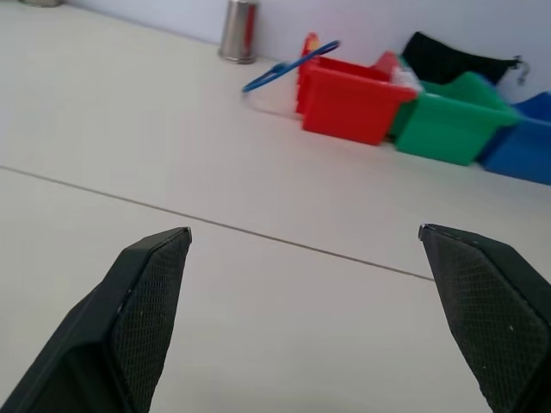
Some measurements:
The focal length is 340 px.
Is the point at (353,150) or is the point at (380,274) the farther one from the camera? The point at (353,150).
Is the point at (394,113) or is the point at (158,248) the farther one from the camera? The point at (394,113).
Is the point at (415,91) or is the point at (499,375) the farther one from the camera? The point at (415,91).
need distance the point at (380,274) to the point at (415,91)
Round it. 9 in.
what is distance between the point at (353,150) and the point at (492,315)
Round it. 14 in.
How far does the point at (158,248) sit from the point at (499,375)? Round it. 3 in.
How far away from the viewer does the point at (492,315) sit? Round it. 3 in.
